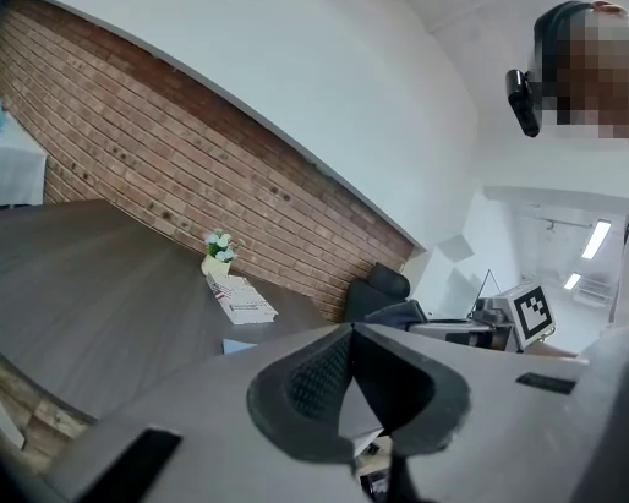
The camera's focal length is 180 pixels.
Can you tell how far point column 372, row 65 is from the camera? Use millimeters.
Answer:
727mm
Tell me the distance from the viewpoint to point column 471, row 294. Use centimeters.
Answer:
176.6cm
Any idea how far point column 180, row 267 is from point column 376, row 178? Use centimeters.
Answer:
100.4cm
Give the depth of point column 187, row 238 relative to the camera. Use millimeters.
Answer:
814mm
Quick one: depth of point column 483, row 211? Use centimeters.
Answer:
113.9cm
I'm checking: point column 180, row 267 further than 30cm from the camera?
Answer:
Yes
